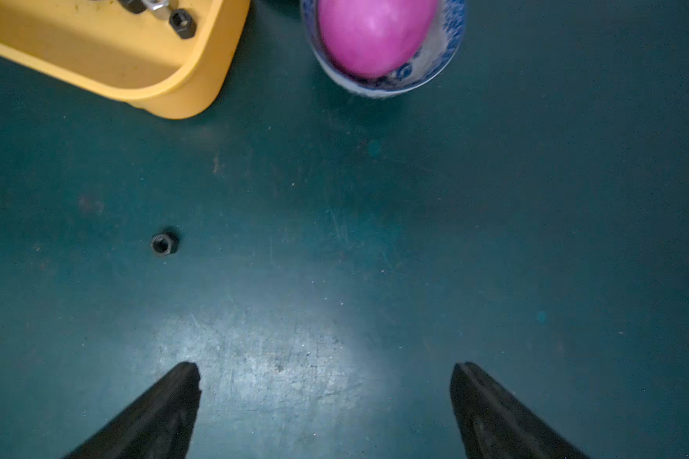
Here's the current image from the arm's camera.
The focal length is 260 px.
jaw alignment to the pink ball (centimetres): 4 right, 12 up
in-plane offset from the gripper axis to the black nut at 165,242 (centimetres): 13 left, 2 down
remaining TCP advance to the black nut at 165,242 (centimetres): 14
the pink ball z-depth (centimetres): 18
